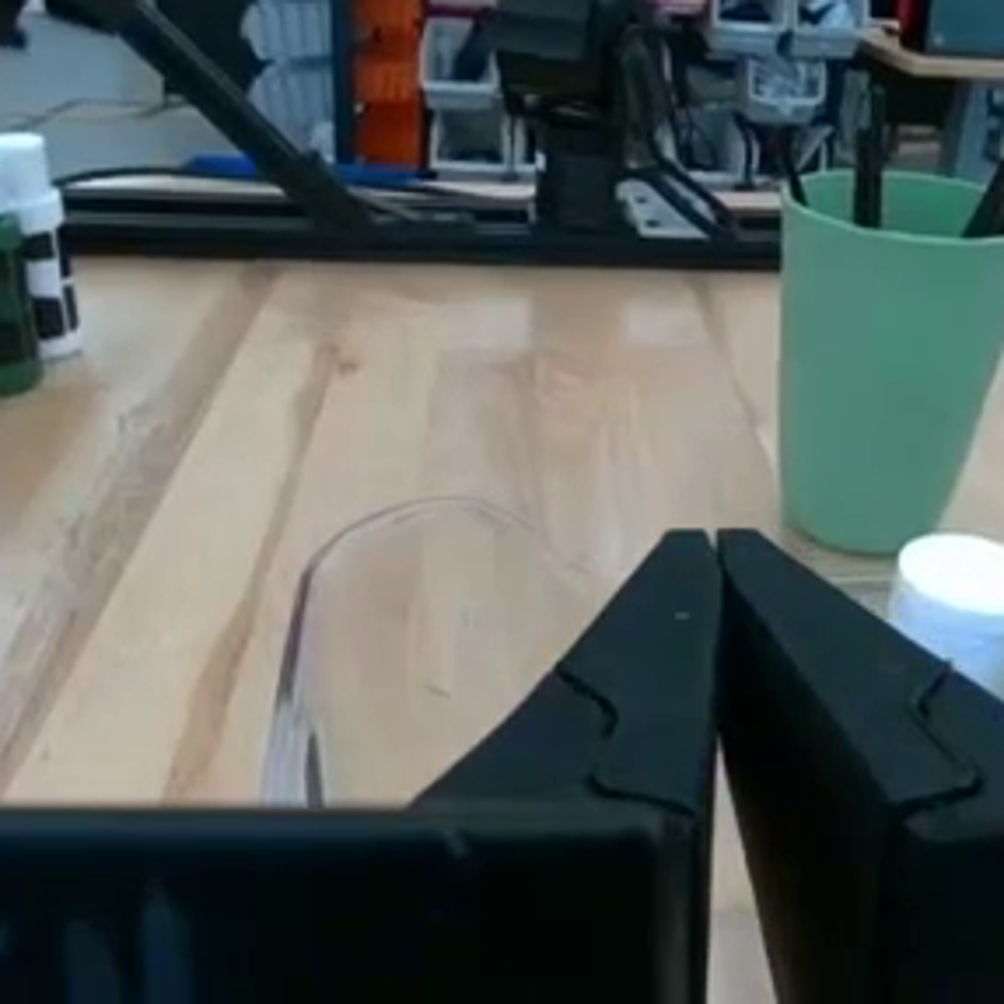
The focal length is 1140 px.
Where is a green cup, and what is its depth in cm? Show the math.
Pixel: (897, 299)
Edges: (780, 357), (993, 368)
Span in the image = sqrt((993 - 780)^2 + (368 - 357)^2) = 213 px
Physical span ≈ 6.9 cm
Depth = focal length * physical span / span in the image = 1140 * 6.9 / 213 = 36.9 cm
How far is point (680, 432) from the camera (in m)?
0.487
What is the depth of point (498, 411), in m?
0.495
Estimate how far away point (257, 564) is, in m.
0.380
